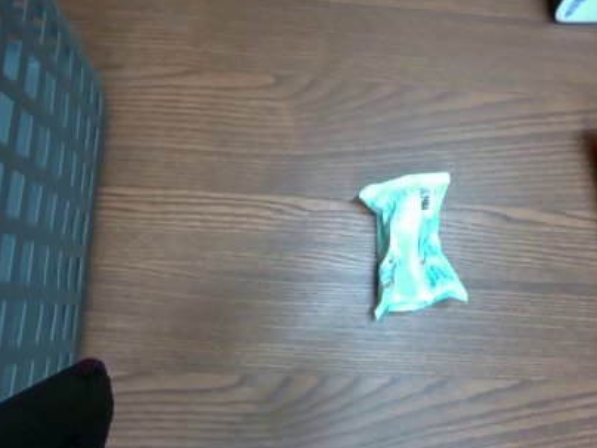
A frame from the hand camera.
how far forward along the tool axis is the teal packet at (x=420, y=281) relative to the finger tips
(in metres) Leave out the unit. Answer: 0.285
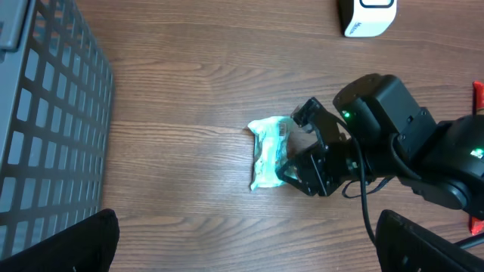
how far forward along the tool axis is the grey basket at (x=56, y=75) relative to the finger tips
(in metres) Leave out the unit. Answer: 0.176
